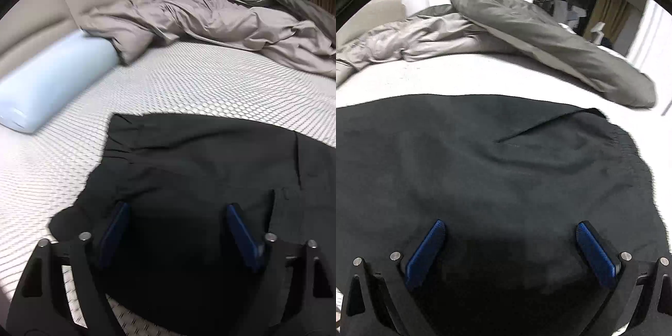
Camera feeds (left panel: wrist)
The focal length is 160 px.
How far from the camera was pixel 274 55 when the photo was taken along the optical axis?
0.342 meters

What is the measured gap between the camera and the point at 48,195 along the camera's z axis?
0.182 metres

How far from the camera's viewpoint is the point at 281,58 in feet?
1.084

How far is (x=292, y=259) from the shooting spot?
0.050 m

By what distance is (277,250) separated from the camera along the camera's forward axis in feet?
0.192

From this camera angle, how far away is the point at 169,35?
38.1 cm

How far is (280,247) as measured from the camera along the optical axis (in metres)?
0.060

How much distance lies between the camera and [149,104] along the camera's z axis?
267 millimetres
